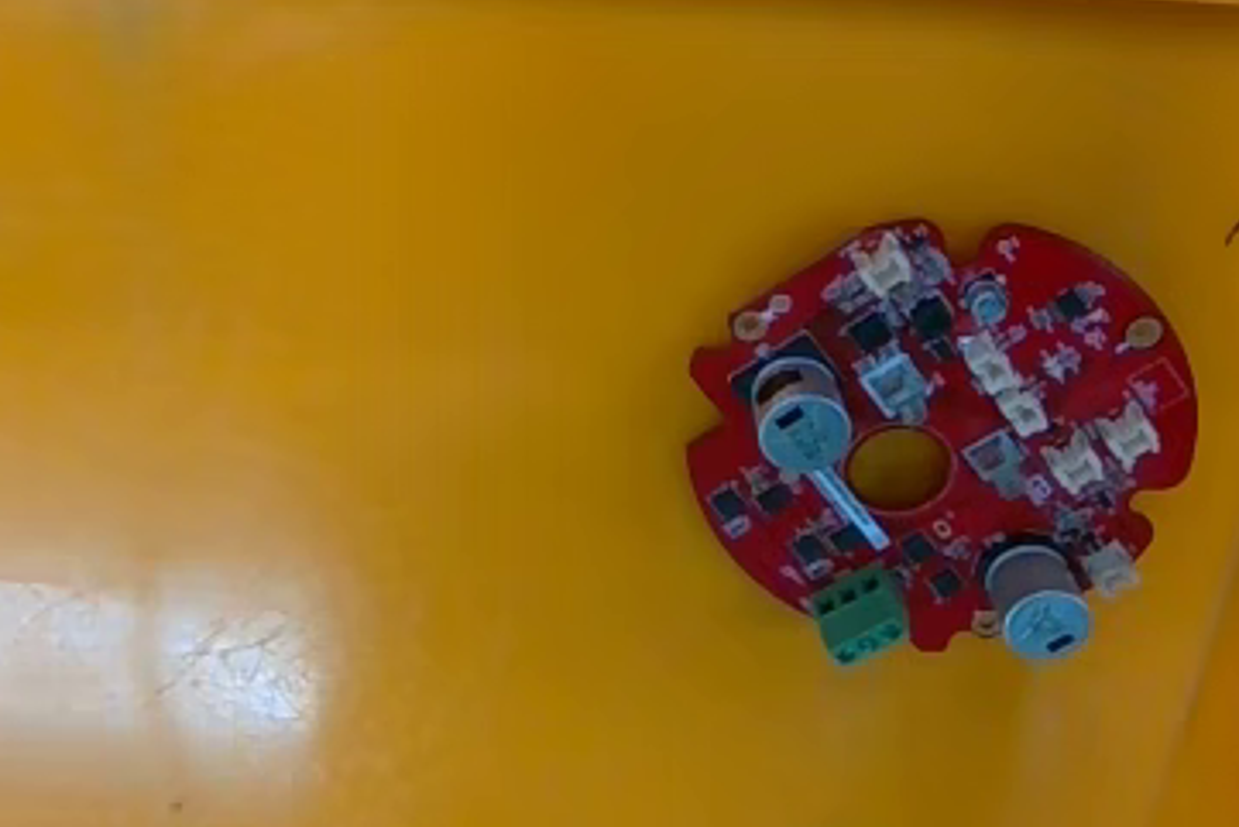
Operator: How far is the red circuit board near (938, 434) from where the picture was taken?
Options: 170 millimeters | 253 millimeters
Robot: 253 millimeters
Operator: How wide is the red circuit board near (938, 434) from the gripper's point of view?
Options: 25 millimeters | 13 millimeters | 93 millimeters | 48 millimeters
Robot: 93 millimeters
